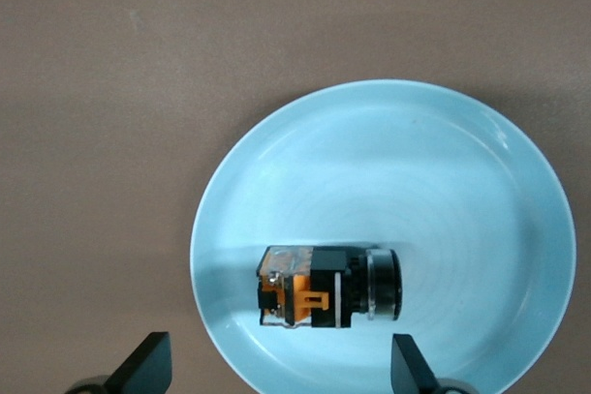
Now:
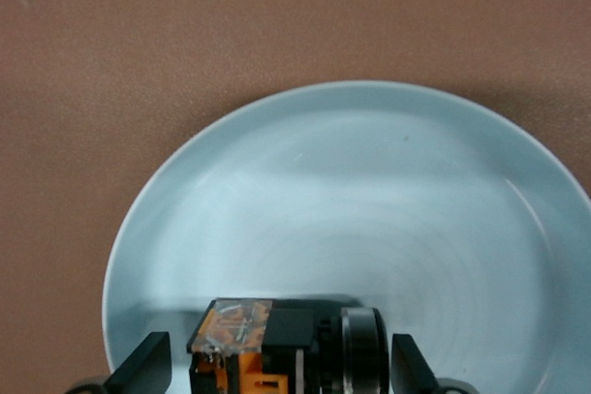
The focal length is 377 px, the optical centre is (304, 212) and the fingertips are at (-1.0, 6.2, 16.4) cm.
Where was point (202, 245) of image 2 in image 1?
[260, 204]
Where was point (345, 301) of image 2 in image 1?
[368, 246]
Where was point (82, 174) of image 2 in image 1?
[171, 152]
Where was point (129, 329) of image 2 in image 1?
[207, 267]
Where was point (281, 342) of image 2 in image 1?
[324, 268]
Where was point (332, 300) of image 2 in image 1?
[358, 246]
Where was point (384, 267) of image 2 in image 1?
[398, 221]
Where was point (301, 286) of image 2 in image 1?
[335, 235]
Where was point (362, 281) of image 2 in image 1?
[382, 232]
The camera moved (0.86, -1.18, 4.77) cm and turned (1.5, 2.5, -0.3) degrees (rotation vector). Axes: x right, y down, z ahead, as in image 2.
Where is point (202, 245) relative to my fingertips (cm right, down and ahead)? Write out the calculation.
Same point in image 1: (260, 204)
Lens distortion: small
With the camera's turn undone = (260, 204) rotated by (-1.5, -2.5, 0.3) degrees = (243, 214)
Shift in x = 243 − 202 = 41 px
Pixels from centre = 243 − 304 = -61 px
Depth = (focal length × move right − pixels from centre × move ahead) ÷ shift = (377 × 0.86 − (-61) × 4.77) ÷ 41 = (324.22 − (-290.97)) ÷ 41 = 615.19 ÷ 41 = 15.0 cm
Right of the camera = (x − centre x) × depth ÷ focal length = (202 − 304) × 15.0 ÷ 377 = -4.1 cm
Down from the camera = (y − centre y) × depth ÷ focal length = (245 − 212) × 15.0 ÷ 377 = 1.3 cm
Offset = (right, down, depth) − fingertips = (-4.1, 1.3, 15.0) − (-1.0, 6.2, 16.4) = (-3.1, -4.9, -1.4) cm
Is that point where the fingertips would close? no
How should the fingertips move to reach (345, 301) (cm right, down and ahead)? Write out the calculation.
Same point in image 1: (368, 246)
Lens distortion: small
With the camera's turn undone = (368, 246) rotated by (-1.5, -2.5, 0.3) degrees = (351, 256)
Shift in y = 256 − 301 = -45 px
Pixels from centre = 256 − 212 = 44 px
Depth = (focal length × move down − pixels from centre × move ahead) ÷ shift = (377 × (-1.18) − 44 × 4.77) ÷ (-45) = (-444.86 − 209.88) ÷ (-45) = -654.74 ÷ (-45) = 14.5 cm
Right of the camera = (x − centre x) × depth ÷ focal length = (345 − 304) × 14.5 ÷ 377 = 1.6 cm
Down from the camera = (y − centre y) × depth ÷ focal length = (301 − 212) × 14.5 ÷ 377 = 3.4 cm
Offset = (right, down, depth) − fingertips = (1.6, 3.4, 14.5) − (-1.0, 6.2, 16.4) = (2.6, -2.8, -1.9) cm
Is that point where the fingertips would close? no
